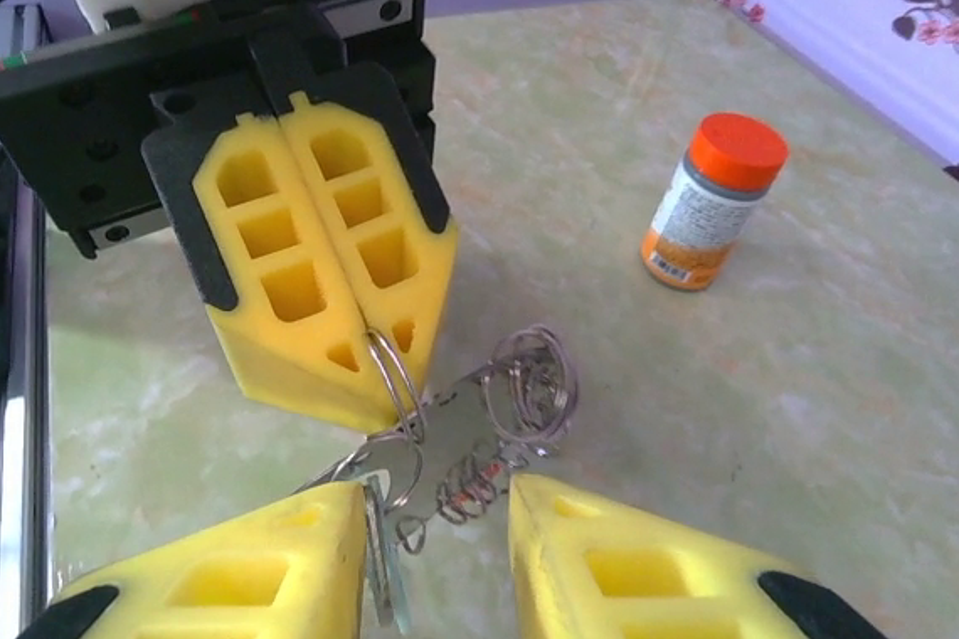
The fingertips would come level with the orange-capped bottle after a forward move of 280 mm.
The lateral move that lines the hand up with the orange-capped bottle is 168 mm right.
